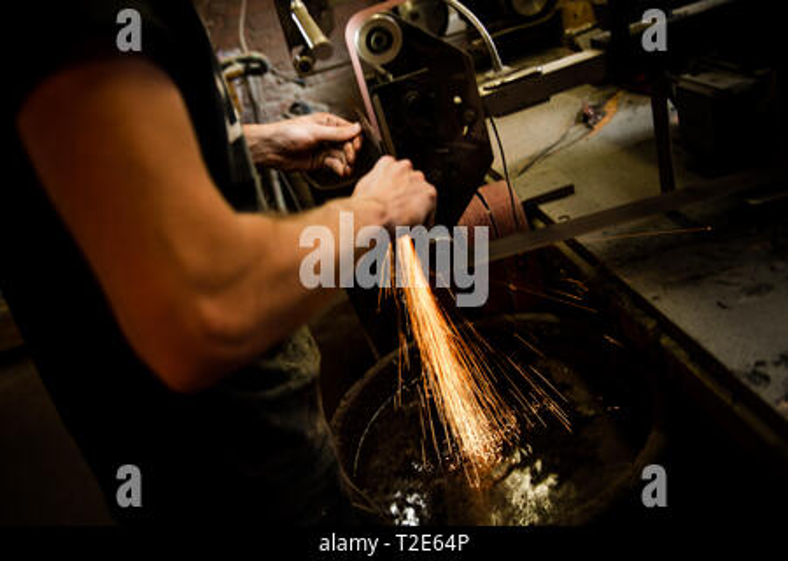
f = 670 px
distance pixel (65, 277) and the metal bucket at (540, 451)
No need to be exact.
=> In the real scene, pixel (65, 277) and the metal bucket at (540, 451) are separated by 68 cm, point to point.
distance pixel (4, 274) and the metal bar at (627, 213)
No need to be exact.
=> In the real scene, pixel (4, 274) and the metal bar at (627, 213) are separated by 70 cm, point to point.
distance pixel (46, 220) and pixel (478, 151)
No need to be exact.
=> In the real scene, pixel (46, 220) and pixel (478, 151) are separated by 42 cm, point to point.
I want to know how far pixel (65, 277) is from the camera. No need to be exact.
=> Looking through the camera, pixel (65, 277) is about 53 cm away.
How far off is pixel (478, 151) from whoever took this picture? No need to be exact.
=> Seen from the camera, pixel (478, 151) lies at a depth of 72 cm.
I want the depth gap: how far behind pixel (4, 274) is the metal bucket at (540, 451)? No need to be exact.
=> The metal bucket at (540, 451) is farther from the camera than pixel (4, 274) by 42 cm.
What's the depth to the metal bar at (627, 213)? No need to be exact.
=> The distance between the lens and the metal bar at (627, 213) is 87 cm.
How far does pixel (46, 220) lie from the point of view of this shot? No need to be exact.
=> The camera's distance to pixel (46, 220) comes out to 52 cm.
